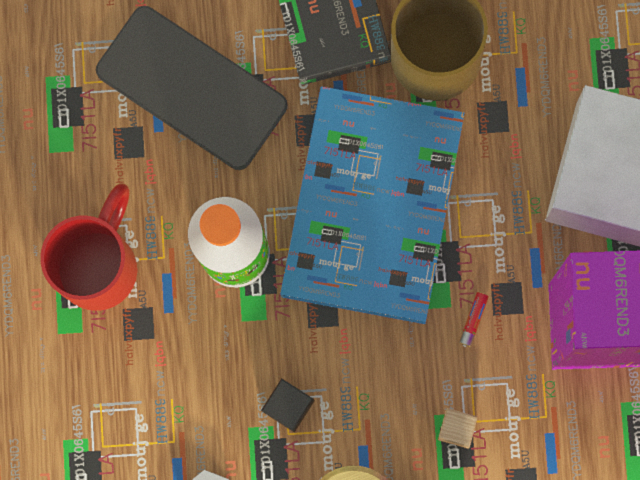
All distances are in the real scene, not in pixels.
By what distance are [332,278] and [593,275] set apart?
0.26m

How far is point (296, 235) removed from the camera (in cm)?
166.0

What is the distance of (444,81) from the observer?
1.62m

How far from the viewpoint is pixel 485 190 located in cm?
168.4

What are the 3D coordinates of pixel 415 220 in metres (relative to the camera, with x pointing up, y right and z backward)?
(0.016, 0.077, -1.659)

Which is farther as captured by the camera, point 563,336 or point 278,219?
point 278,219

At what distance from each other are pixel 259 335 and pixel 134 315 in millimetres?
104

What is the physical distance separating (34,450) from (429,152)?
0.40 m

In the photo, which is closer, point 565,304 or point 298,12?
point 565,304

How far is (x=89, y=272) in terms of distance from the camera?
5.512 feet

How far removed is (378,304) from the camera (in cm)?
165.0

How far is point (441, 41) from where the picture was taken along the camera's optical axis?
5.571 ft

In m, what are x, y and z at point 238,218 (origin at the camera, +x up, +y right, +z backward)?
(0.016, -0.060, -1.519)

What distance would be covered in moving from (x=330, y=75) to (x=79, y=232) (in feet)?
0.80

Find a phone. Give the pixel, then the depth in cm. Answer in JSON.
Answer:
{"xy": [191, 87], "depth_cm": 169.5}

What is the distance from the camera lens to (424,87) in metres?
1.65

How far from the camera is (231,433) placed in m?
1.66

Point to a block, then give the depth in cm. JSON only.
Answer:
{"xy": [457, 428], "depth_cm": 163.3}
